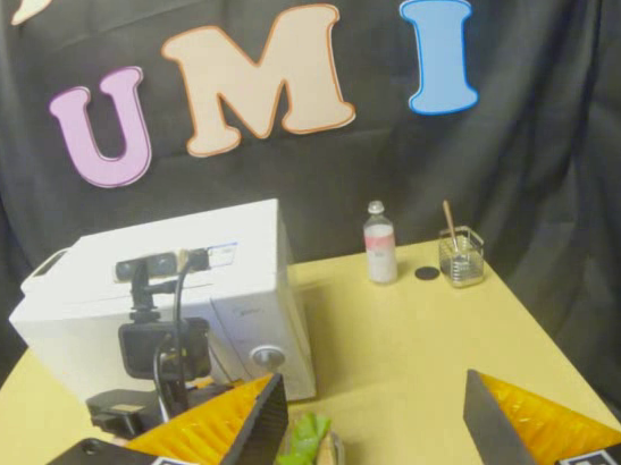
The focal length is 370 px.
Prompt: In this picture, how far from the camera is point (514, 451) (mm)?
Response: 77mm

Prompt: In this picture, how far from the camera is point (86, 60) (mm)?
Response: 619mm

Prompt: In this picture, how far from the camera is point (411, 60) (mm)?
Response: 654mm

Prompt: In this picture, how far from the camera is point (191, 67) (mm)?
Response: 650mm

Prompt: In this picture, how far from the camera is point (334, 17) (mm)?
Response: 605mm

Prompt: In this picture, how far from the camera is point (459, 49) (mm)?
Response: 635mm

